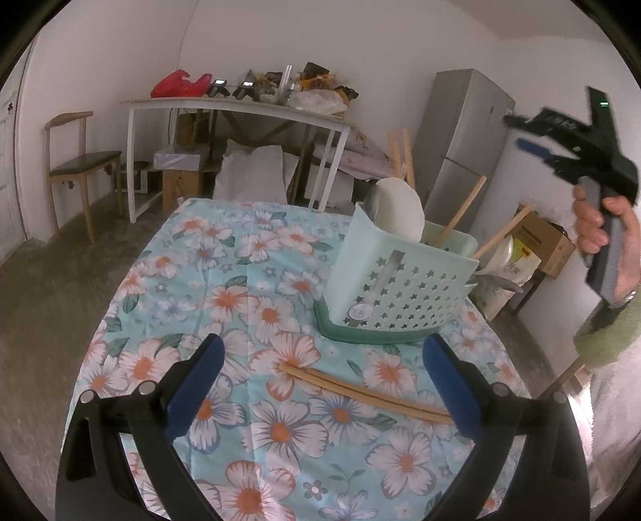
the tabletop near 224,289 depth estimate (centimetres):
26.7
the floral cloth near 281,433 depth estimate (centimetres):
15.9
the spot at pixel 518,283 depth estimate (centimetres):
109.9
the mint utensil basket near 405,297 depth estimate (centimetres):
23.4
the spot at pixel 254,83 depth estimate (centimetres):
112.6
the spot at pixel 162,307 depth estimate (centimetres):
22.1
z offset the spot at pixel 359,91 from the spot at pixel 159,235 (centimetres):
139.8
